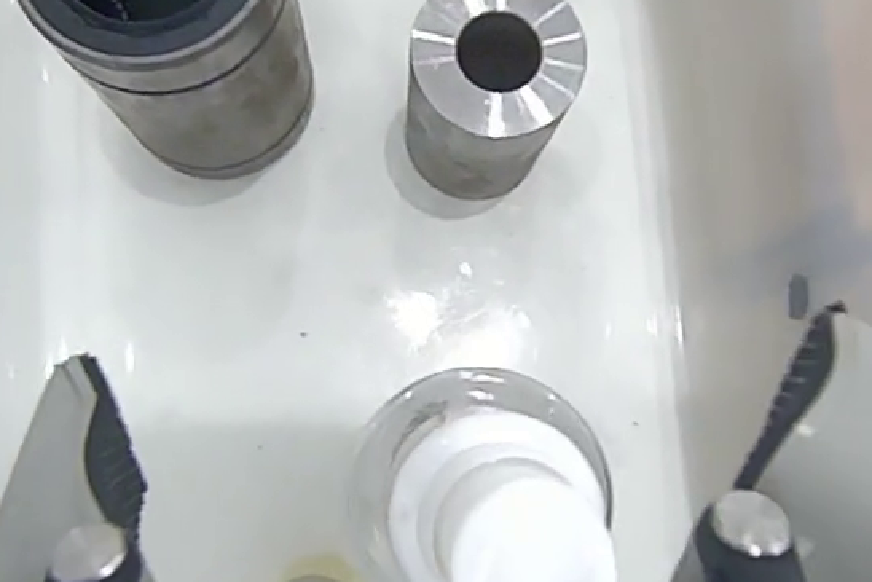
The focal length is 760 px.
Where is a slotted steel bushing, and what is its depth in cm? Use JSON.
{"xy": [488, 85], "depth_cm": 17.1}
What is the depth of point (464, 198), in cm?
21.0
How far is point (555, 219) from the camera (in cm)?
21.2
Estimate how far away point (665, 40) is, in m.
0.215
